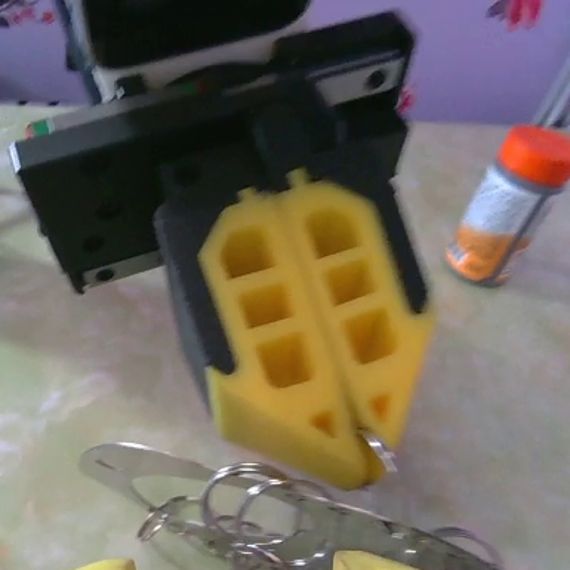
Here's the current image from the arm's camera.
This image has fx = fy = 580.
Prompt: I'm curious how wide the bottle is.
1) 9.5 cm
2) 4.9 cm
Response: 2)

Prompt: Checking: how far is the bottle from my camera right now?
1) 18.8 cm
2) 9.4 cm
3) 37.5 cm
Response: 3)

